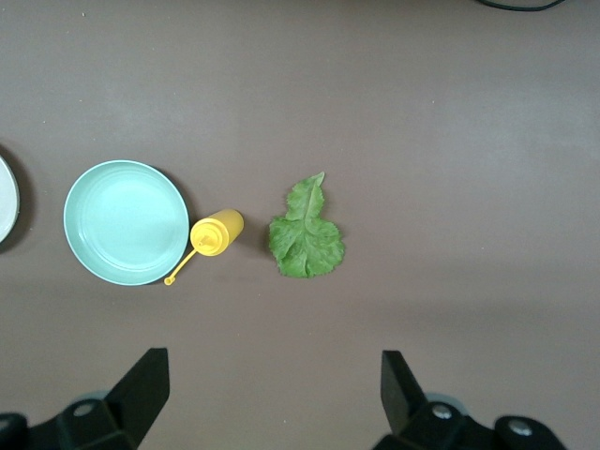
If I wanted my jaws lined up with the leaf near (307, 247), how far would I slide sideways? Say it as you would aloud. Right by two centimetres
